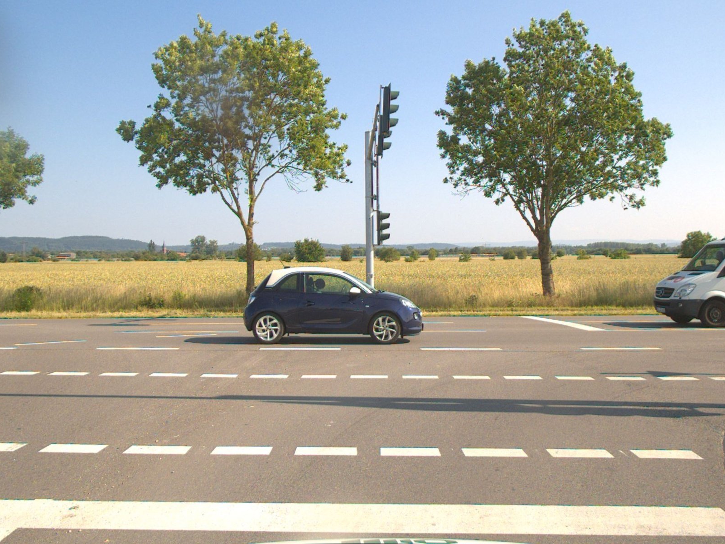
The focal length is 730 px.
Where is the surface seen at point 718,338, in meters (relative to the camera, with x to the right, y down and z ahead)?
(7.54, 1.33, 15.52)

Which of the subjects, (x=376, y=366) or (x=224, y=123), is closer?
(x=376, y=366)

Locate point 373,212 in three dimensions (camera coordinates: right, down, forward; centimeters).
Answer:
(38, -200, 2584)

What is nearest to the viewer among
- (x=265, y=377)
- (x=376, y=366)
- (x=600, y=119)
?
(x=265, y=377)

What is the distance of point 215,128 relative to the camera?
31.6m

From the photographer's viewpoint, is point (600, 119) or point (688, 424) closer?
point (688, 424)

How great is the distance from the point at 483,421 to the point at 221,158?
3258cm

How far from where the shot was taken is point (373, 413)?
7.51 m

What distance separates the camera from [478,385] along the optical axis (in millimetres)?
9328

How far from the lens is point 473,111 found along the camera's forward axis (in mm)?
36362

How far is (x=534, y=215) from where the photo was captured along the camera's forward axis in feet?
114

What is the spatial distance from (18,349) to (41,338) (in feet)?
7.87

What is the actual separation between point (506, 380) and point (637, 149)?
26453 mm

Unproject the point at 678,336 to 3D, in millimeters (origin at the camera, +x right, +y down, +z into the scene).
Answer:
(6822, 1332, 15812)

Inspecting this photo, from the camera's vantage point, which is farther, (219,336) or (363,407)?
(219,336)

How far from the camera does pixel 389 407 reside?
25.5 ft

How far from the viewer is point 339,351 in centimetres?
1322

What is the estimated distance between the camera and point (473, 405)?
7.89 meters

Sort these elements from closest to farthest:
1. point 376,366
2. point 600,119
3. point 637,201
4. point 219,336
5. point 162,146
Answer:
point 376,366
point 219,336
point 162,146
point 637,201
point 600,119

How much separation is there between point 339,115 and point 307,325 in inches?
852

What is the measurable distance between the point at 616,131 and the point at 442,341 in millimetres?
19660

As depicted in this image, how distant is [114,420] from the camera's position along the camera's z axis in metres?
7.15

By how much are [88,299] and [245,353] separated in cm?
2338
